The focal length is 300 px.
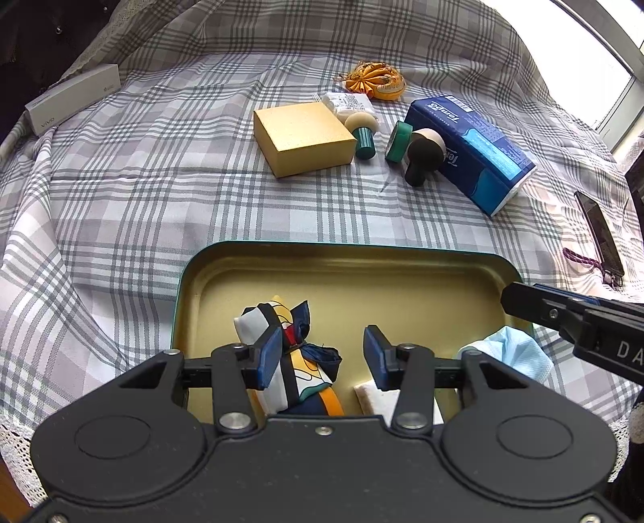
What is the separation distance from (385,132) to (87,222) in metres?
0.375

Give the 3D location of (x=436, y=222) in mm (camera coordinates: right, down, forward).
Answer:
(118, -42, 300)

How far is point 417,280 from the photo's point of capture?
26.5 cm

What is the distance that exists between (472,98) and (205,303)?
24.28 inches

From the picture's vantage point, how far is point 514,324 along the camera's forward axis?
0.252m

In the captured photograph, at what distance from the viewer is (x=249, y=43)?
1.503 ft

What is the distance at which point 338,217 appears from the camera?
28.3cm

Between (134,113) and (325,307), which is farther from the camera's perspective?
(134,113)

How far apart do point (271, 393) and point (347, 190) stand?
21.1 cm

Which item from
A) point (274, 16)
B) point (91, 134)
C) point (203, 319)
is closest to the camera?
point (203, 319)

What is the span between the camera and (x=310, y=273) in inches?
9.98

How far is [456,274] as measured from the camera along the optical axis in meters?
0.274

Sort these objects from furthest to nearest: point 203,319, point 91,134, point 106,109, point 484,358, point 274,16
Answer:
point 274,16
point 106,109
point 91,134
point 203,319
point 484,358

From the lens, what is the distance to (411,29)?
0.440 meters

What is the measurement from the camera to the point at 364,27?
0.443 metres

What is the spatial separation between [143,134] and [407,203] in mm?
337

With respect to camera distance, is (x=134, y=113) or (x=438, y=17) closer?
(x=134, y=113)

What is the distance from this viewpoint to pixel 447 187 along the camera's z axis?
0.331m

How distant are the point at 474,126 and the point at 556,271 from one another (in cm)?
21.1

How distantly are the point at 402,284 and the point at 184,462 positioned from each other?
0.238 m

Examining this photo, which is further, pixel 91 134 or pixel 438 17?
pixel 438 17

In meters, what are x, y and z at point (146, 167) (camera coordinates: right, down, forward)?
(-0.201, -0.107, 0.282)

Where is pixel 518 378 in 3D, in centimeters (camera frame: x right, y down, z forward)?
(5.7, 3.4, 7.0)
